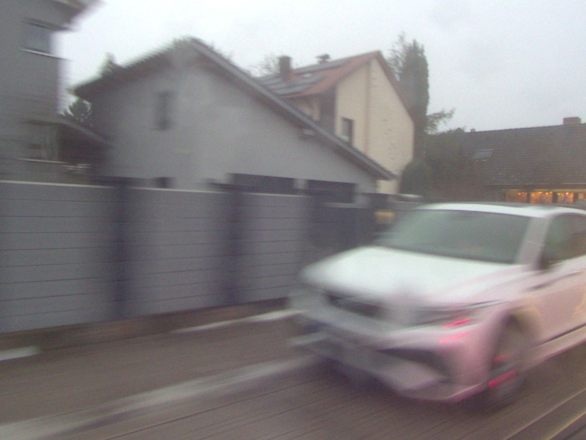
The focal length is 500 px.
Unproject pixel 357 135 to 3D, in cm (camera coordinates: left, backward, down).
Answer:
(-344, -2747, -437)

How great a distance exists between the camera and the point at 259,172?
579 inches

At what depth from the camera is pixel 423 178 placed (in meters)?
29.6

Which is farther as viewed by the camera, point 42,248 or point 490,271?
point 42,248

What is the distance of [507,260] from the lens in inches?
173

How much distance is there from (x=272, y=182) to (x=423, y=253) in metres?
10.8

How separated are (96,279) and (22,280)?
0.73 meters

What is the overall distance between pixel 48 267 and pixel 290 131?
1146 cm

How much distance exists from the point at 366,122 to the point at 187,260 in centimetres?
2360

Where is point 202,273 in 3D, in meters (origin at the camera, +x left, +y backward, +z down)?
(1.08, -5.97, 0.61)

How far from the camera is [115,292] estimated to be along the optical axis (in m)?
5.13

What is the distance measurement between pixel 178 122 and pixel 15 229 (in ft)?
32.1

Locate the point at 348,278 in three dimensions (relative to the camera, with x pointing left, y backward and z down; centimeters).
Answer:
(-47, -435, 48)

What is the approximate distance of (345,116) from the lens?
2671cm

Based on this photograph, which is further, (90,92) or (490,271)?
(90,92)

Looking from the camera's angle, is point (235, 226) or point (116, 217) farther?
point (235, 226)

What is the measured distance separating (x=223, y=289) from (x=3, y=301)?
2470 mm

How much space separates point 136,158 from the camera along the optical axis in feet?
51.6

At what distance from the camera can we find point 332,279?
14.7 ft

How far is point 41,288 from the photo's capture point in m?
4.66

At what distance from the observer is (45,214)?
4692mm

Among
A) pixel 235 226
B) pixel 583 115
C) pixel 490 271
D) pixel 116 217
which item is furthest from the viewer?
pixel 583 115

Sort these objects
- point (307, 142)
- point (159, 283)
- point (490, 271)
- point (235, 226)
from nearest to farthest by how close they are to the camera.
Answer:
point (490, 271) → point (159, 283) → point (235, 226) → point (307, 142)
